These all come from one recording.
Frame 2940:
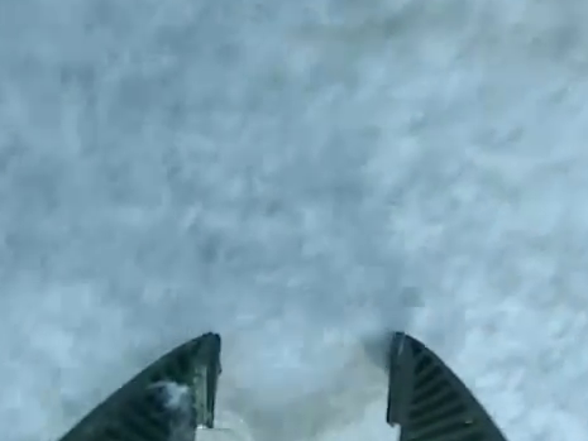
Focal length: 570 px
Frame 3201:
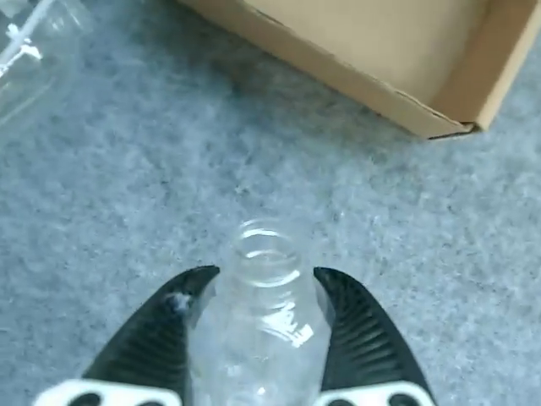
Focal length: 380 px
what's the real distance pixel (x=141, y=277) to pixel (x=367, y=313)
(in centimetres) 11.6cm
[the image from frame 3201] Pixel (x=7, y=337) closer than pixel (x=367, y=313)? no
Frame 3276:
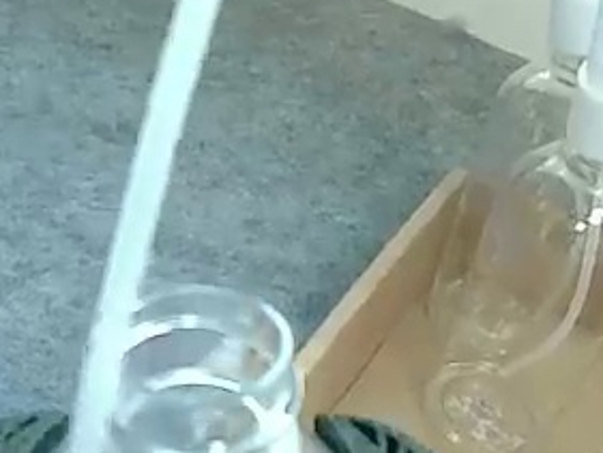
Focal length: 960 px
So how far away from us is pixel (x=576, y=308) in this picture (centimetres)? 26.9cm
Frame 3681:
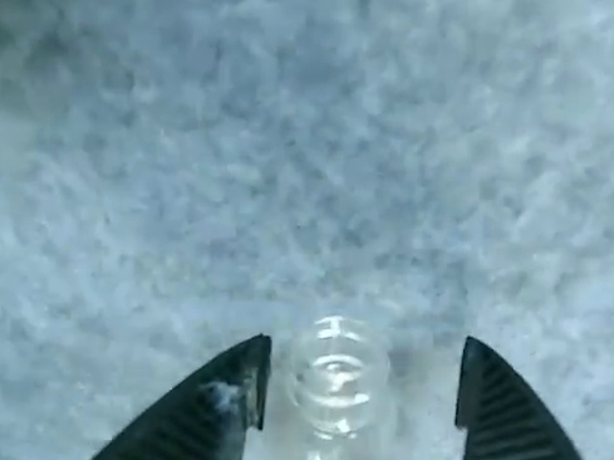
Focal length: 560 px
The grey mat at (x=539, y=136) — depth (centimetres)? 10.1cm
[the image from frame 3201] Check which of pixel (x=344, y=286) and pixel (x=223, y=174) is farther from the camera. pixel (x=223, y=174)
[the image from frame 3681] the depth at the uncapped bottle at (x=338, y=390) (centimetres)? 13.1cm
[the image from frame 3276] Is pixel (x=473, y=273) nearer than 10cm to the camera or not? no
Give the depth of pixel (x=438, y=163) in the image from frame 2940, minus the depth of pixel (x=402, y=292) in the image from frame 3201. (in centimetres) -8.4cm
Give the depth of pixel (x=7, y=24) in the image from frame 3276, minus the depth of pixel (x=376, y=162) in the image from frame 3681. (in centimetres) 33.7cm
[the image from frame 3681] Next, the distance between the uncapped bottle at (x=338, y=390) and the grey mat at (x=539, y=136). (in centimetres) 7.1cm
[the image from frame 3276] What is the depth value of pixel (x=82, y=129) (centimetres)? 38.8cm
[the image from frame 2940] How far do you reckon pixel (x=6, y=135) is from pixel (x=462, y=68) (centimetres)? 8.2cm
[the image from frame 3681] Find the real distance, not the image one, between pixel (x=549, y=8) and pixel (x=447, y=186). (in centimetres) 3.4cm
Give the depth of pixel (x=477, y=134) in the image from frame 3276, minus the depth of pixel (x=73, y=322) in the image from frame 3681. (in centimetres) 29.5cm
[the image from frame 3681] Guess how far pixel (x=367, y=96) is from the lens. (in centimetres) 10.2cm
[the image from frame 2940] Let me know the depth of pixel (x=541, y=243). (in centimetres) 11.0cm
